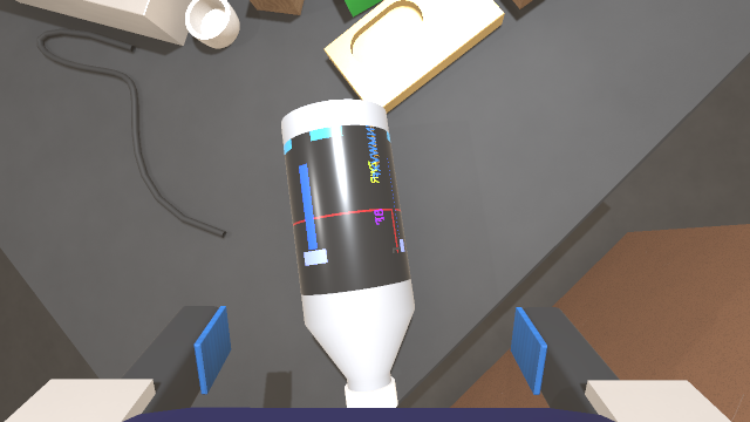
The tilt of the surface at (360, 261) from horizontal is 19 deg.
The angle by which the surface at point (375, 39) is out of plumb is 90 deg.
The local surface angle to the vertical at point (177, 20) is 0 deg.
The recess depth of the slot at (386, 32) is 0.7 cm.
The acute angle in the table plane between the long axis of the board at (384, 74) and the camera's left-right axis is 36 deg.
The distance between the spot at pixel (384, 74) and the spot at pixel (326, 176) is 9.8 cm.
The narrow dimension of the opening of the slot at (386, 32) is 2.9 cm.
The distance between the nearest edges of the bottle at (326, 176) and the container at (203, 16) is 9.9 cm.
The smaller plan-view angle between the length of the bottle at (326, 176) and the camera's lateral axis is 82 deg.
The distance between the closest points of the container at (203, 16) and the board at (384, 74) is 7.5 cm.
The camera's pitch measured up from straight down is 11 deg.
